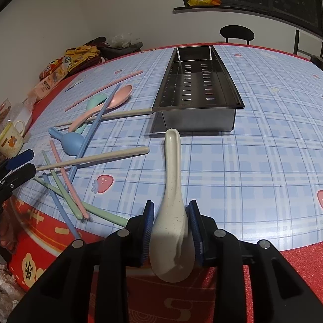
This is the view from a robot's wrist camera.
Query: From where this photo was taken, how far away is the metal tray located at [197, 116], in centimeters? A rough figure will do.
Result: approx. 16 centimetres
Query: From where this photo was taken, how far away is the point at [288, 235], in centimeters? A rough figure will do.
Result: approx. 9 centimetres
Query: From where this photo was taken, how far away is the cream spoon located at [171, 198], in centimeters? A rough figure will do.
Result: approx. 12 centimetres
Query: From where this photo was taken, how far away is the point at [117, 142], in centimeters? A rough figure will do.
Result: approx. 20 centimetres
